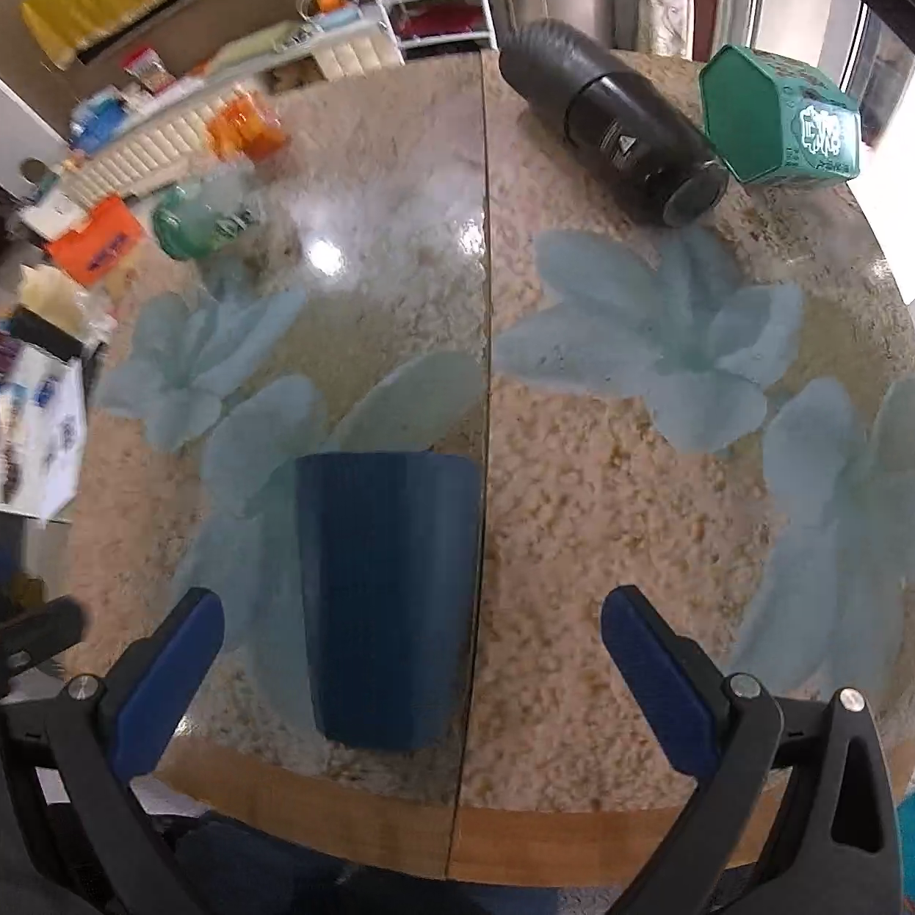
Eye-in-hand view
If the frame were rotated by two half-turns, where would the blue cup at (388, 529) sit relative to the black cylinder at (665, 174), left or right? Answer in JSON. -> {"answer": "left"}
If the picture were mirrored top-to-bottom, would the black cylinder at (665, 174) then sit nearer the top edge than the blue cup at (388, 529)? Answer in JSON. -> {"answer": "no"}
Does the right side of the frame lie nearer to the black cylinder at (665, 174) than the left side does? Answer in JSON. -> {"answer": "yes"}
